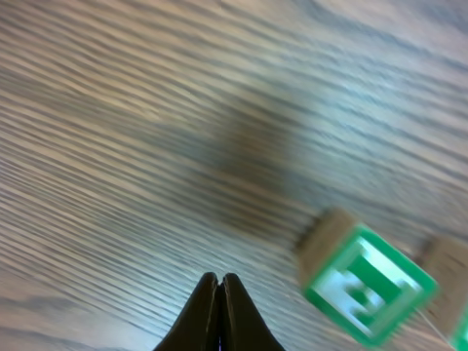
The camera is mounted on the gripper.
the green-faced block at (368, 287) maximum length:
0.041m.
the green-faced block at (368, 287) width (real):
0.028m.
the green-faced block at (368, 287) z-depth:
0.094m.
